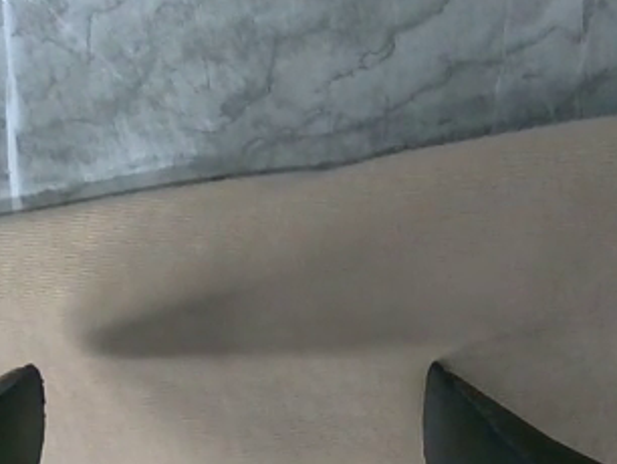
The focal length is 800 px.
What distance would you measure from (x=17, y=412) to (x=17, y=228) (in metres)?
0.05

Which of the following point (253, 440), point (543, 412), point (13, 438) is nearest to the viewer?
point (13, 438)

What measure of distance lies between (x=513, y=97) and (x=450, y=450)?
0.184 ft

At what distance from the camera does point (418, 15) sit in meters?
0.13

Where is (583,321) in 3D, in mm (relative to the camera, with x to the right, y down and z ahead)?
(47, 16, 137)

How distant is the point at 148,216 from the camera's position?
15.2cm

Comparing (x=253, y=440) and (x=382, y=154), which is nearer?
(x=382, y=154)

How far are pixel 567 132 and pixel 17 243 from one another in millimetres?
109

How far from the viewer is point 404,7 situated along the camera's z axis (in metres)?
0.13

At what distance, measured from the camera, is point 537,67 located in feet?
0.41

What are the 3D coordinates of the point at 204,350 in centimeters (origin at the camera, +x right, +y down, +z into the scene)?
(-2.1, 2.4, 15.9)

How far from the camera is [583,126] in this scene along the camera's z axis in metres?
0.12

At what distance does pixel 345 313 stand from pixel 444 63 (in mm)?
49

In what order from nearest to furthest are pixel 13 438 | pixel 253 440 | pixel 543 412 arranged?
pixel 13 438, pixel 543 412, pixel 253 440

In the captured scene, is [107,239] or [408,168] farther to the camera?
[107,239]

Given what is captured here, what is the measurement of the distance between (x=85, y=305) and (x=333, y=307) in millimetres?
53

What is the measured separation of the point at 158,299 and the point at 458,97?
69 millimetres

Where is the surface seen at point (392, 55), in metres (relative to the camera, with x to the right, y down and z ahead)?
(0.013, -0.028, 0.129)

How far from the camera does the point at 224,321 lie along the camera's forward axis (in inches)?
6.09

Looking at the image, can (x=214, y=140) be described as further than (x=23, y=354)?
No

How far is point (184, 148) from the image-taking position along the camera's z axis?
146 mm

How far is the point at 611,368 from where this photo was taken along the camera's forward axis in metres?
0.14

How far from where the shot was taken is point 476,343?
0.473ft
